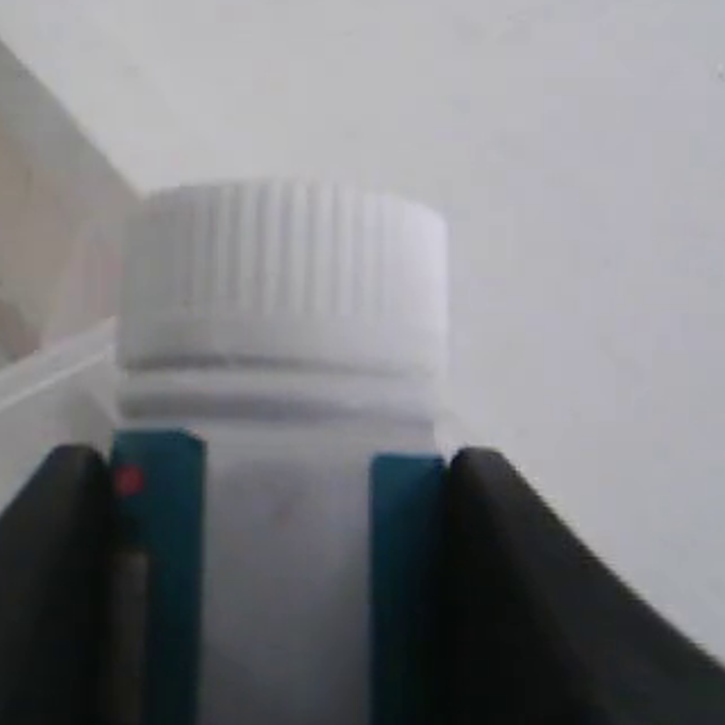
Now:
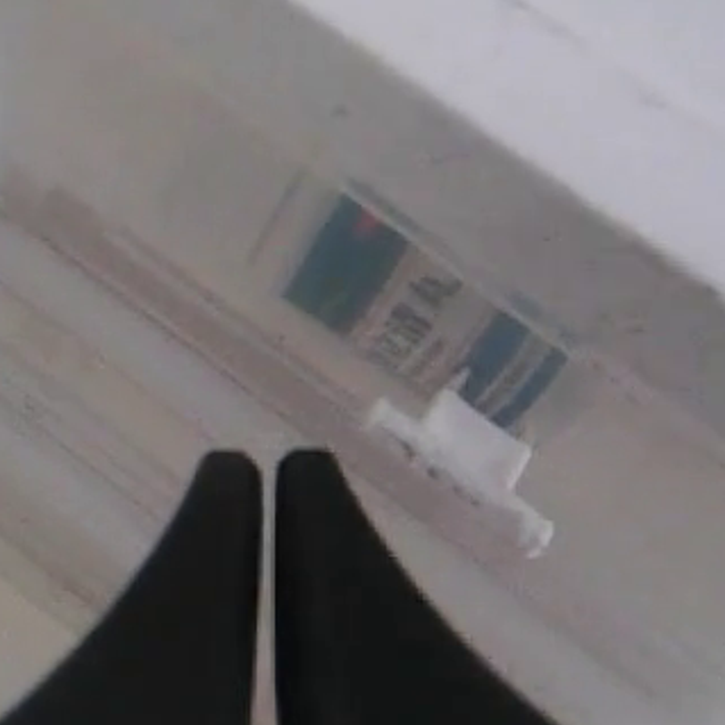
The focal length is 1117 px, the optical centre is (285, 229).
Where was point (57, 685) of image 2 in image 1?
on the gripper
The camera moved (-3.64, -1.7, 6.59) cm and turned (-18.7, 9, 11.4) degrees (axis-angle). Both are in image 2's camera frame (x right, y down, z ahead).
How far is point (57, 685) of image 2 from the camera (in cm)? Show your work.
In image 1: it moves with the camera, so can't triangulate
Depth ≈ 7.4 cm
